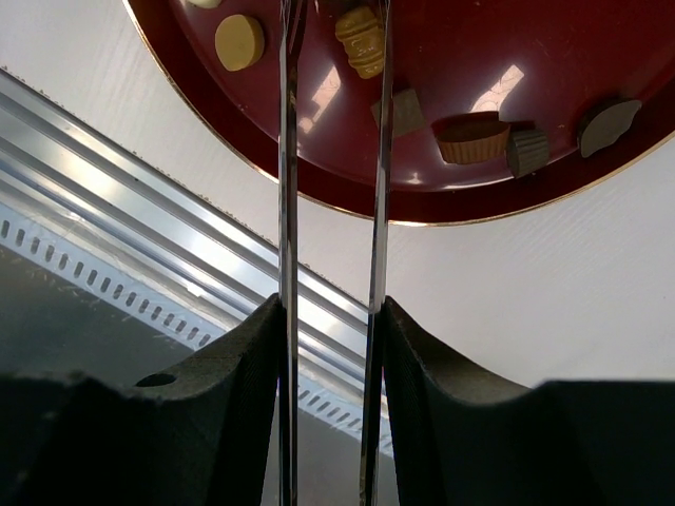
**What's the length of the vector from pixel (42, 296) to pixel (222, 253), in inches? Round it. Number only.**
7

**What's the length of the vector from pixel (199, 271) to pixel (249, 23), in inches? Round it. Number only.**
7

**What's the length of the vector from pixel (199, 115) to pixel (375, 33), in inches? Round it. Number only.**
4

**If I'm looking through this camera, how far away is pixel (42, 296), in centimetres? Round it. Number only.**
33

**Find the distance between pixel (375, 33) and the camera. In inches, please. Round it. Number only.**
8

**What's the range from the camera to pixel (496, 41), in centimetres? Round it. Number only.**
20

